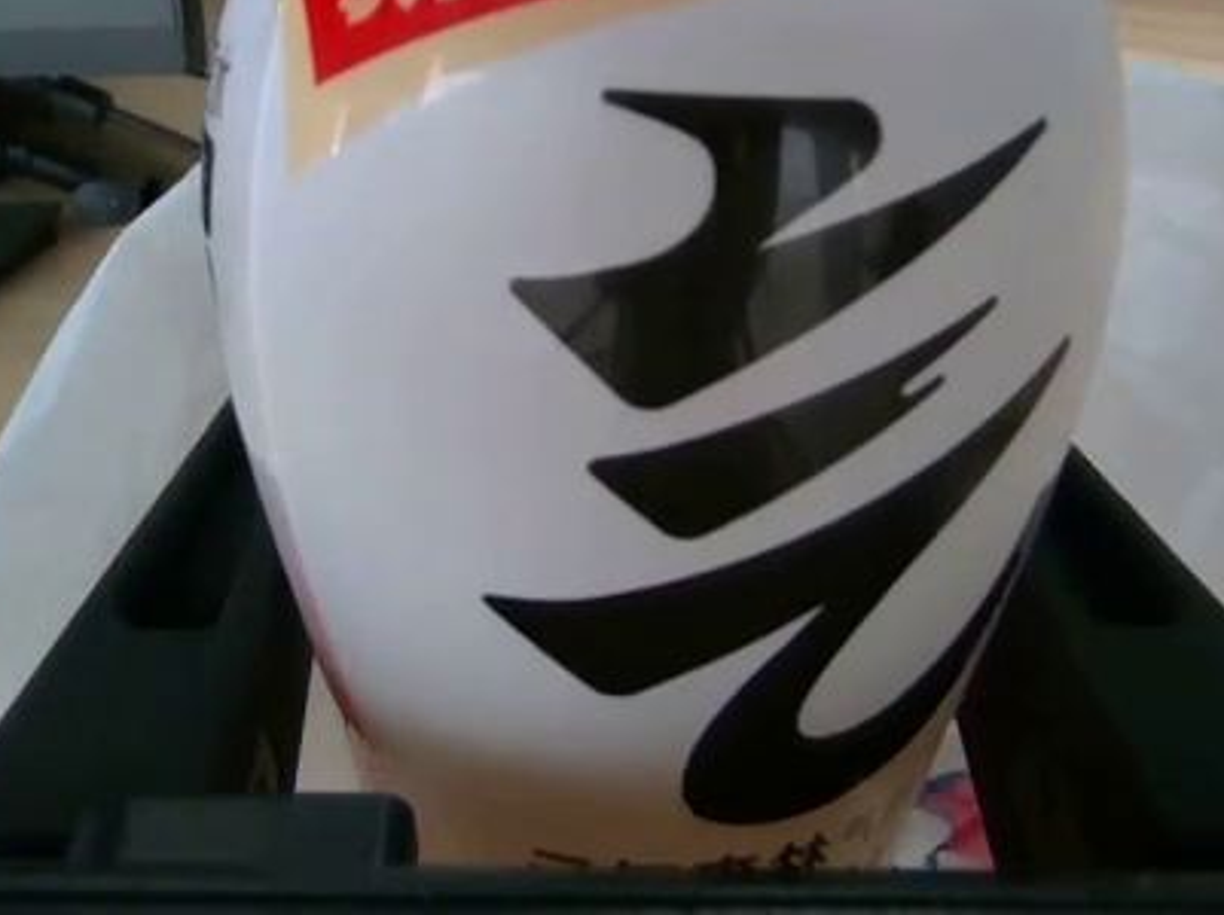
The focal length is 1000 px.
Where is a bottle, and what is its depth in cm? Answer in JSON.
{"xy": [663, 178], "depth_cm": 5.8}
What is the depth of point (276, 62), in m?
0.063
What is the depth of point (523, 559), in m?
0.068
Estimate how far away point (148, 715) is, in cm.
7.1
